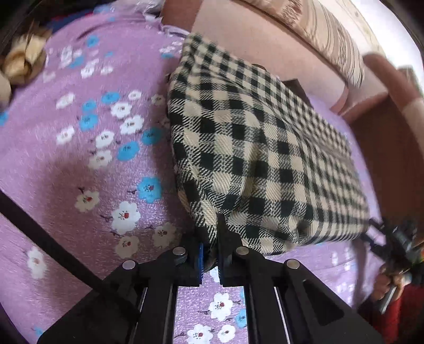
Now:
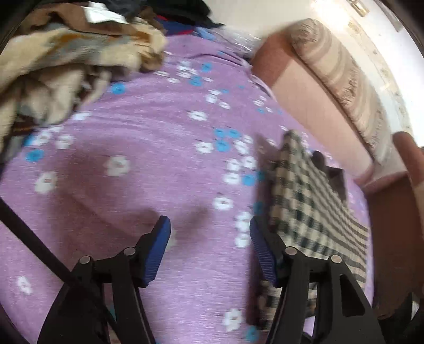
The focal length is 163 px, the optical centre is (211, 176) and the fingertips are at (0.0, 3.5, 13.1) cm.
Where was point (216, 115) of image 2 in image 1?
[90, 87]
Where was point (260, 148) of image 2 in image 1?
[156, 98]
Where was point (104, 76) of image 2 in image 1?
out of view
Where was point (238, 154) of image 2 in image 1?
[113, 120]
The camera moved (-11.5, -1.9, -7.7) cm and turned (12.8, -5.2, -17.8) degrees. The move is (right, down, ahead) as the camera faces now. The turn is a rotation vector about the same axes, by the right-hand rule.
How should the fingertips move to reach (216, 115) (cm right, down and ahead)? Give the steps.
Same point in image 1: (90, 87)
Lens distortion: too large to triangulate
Depth by eye ≈ 26.0 cm
Right of the camera ≈ 0.8 cm
Down from the camera ≈ -10.3 cm
Offset = (right, down, depth) - fingertips = (0.8, -10.3, 26.0) - (0.0, 3.5, 13.1) = (0.8, -13.8, 12.9) cm
Between the fingers? no
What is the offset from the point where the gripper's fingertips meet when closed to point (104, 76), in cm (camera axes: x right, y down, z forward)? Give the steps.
Same point in image 1: out of view, so can't triangulate
Depth by eye ≈ 14.6 cm
Right of the camera ≈ -13.9 cm
Down from the camera ≈ -13.0 cm
Offset = (right, down, depth) - fingertips = (-13.9, -13.0, 14.6) - (0.0, 3.5, 13.1) = (-13.9, -16.5, 1.5) cm
Between the fingers? no
